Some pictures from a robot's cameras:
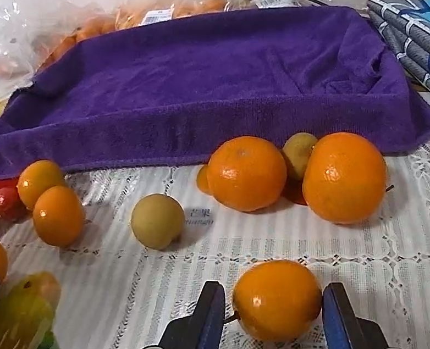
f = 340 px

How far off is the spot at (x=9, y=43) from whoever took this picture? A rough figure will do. approximately 36 cm
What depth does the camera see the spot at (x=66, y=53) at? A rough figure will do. approximately 37 cm
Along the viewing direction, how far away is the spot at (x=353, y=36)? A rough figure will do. approximately 26 cm
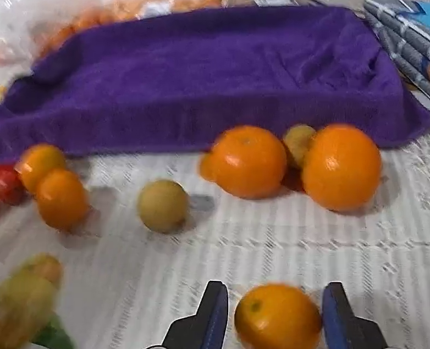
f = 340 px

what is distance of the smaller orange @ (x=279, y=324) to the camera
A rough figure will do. approximately 9 cm
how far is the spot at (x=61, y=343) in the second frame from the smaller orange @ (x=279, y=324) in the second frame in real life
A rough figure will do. approximately 11 cm
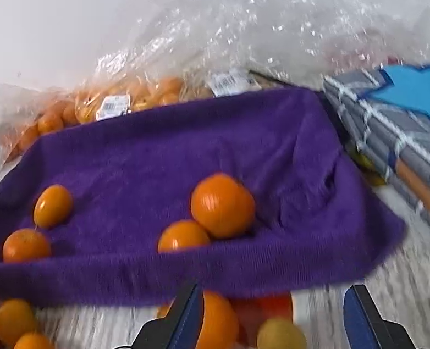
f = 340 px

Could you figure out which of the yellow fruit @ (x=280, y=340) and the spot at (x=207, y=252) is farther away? the spot at (x=207, y=252)
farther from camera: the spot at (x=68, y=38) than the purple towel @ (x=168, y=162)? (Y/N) Y
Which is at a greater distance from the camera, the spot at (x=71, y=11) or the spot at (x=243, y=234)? the spot at (x=71, y=11)
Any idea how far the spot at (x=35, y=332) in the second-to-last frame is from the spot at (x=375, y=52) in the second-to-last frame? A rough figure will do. approximately 28 cm
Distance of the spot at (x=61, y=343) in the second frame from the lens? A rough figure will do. approximately 13 cm
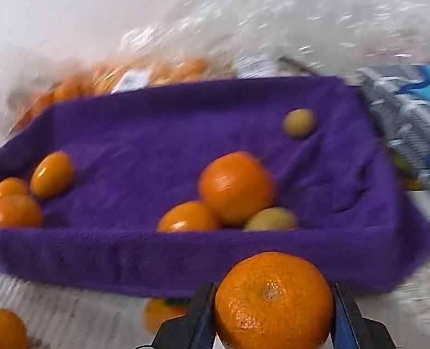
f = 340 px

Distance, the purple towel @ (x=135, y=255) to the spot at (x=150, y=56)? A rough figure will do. approximately 34 cm
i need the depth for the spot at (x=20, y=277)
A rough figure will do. approximately 20 cm
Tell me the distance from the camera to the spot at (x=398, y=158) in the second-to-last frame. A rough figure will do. approximately 21 cm
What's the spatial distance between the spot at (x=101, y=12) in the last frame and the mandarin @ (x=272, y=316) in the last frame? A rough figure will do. approximately 52 cm
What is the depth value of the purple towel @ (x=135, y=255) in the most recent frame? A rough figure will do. approximately 16 cm
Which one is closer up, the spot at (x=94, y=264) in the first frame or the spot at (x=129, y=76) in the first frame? the spot at (x=94, y=264) in the first frame
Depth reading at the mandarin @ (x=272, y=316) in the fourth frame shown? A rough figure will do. approximately 9 cm
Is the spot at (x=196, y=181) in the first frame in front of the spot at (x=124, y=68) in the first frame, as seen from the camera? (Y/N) Y
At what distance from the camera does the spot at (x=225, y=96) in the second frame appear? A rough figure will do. approximately 20 cm
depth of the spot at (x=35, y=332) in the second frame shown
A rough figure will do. approximately 14 cm
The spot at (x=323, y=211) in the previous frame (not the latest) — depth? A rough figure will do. approximately 21 cm
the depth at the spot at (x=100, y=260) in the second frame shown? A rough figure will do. approximately 17 cm
